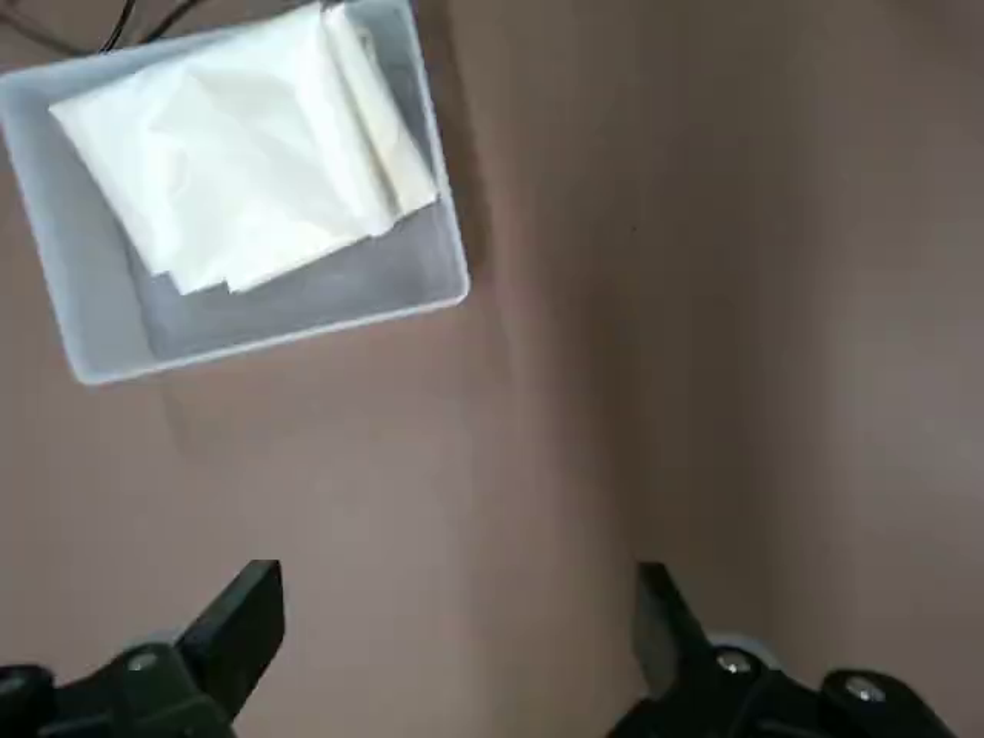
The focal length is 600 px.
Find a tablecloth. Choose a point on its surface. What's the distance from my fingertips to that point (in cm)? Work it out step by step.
Where the fingertips would meet: pixel (463, 571), depth ≈ 15.6 cm
Tablecloth: pixel (248, 146), depth ≈ 48.3 cm
Forward = object depth − fingertip depth = 48.3 − 15.6 = 32.7 cm
Right of the fingertips ≈ -19.3 cm
Down from the fingertips ≈ -23.9 cm
Total distance = √(forward² + right² + down²) = √(32.7² + (-19.3)² + (-23.9)²) = 44.9 cm
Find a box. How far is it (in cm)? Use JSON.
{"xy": [263, 323], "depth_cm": 57.2}
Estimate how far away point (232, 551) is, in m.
0.586
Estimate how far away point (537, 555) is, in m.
0.596
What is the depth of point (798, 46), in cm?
55.7
